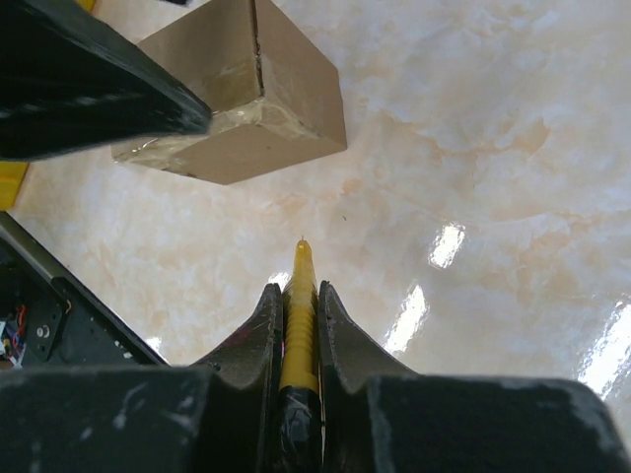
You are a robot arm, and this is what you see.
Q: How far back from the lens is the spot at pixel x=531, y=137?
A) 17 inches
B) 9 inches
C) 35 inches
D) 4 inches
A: B) 9 inches
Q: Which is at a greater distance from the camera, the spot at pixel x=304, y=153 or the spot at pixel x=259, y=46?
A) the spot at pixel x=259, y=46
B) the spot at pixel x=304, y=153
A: B) the spot at pixel x=304, y=153
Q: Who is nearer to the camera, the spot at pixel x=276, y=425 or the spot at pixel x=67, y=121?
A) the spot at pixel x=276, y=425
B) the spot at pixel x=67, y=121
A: A) the spot at pixel x=276, y=425
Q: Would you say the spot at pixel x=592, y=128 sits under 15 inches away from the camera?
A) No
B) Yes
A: B) Yes
